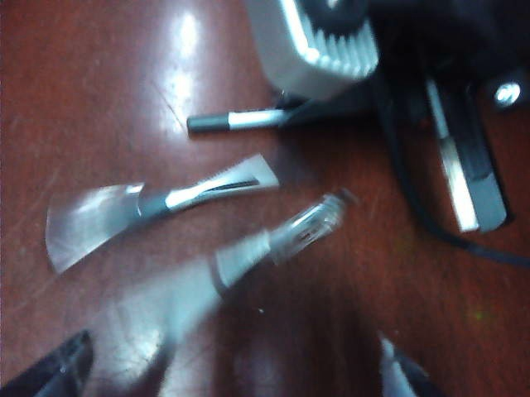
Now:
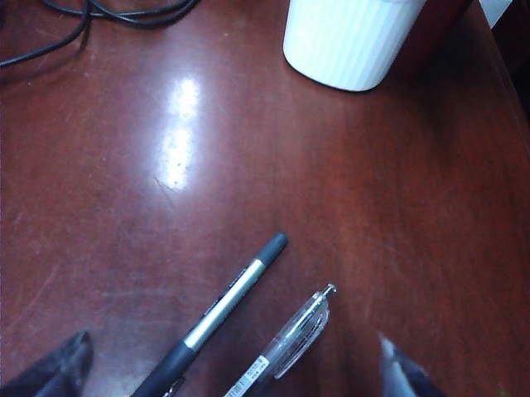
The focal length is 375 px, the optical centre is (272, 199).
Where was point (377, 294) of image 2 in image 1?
[382, 195]
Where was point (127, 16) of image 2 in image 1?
out of view
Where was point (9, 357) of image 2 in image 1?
[17, 254]
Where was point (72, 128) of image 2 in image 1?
[62, 31]
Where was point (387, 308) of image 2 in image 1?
[392, 208]
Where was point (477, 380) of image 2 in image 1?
[481, 274]
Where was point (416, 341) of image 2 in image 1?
[420, 238]
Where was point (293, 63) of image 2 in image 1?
out of view
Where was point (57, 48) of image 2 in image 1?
out of view
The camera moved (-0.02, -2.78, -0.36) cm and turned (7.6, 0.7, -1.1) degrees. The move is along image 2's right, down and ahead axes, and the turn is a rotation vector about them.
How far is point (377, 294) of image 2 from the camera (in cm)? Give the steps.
Same point in image 1: (382, 195)
Lens distortion: small
Without the rotation = (382, 195) rotated by (-7.6, -0.7, 1.1) degrees = (377, 247)
Shift in y = 247 - 294 = -47 px
Pixels from centre = 247 - 199 = 48 px
Depth = (focal length * move down - pixels from centre * move ahead) / shift = (375 * (-2.78) - 48 * (-0.36)) / (-47) = (-1042.5 - (-17.28)) / (-47) = -1025.22 / (-47) = 21.8 cm
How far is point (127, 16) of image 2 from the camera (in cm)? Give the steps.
Same point in image 1: out of view, so can't triangulate
Depth: about 29.4 cm
